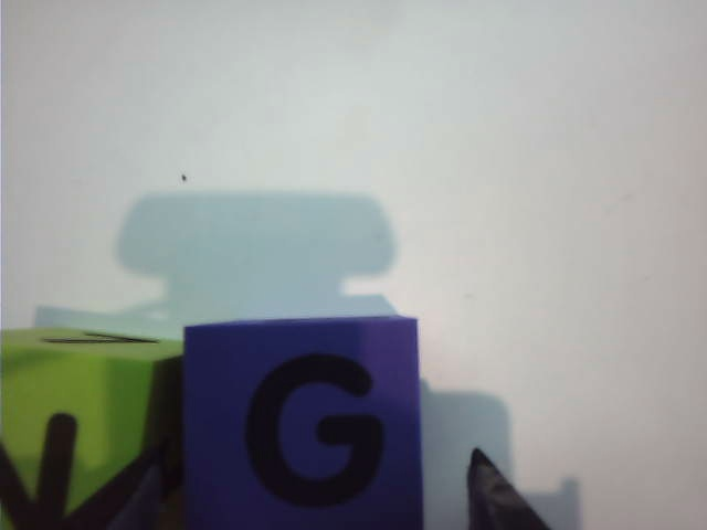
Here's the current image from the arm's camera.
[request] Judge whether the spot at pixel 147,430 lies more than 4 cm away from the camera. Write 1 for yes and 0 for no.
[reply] 1
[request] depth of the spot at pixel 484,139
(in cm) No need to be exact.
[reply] 16 cm
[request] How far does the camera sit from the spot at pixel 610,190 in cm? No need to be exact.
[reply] 16 cm
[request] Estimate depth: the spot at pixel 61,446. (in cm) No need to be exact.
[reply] 10 cm
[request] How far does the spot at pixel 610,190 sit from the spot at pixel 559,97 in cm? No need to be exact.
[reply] 3 cm
